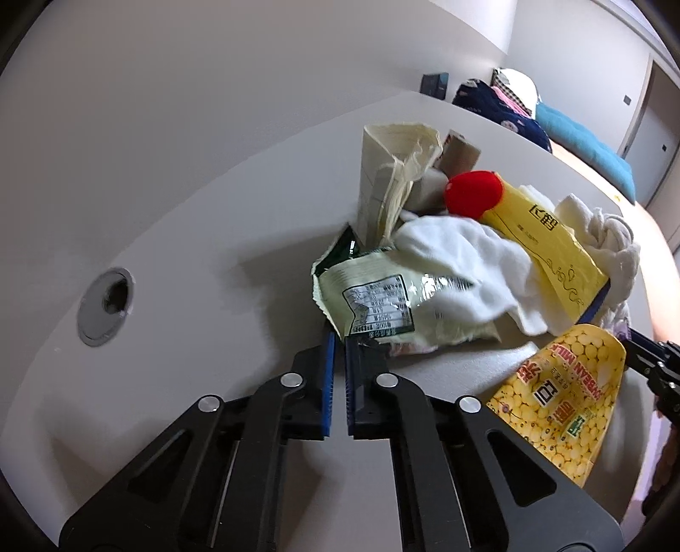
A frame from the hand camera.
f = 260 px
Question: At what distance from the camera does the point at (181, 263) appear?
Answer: The distance between the lens and the point at (181, 263) is 15.7 centimeters.

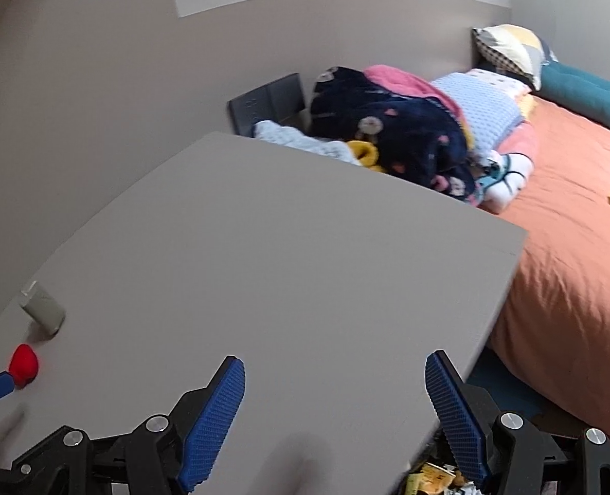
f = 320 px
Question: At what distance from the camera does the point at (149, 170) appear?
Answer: The distance between the lens and the point at (149, 170) is 46.2 centimeters.

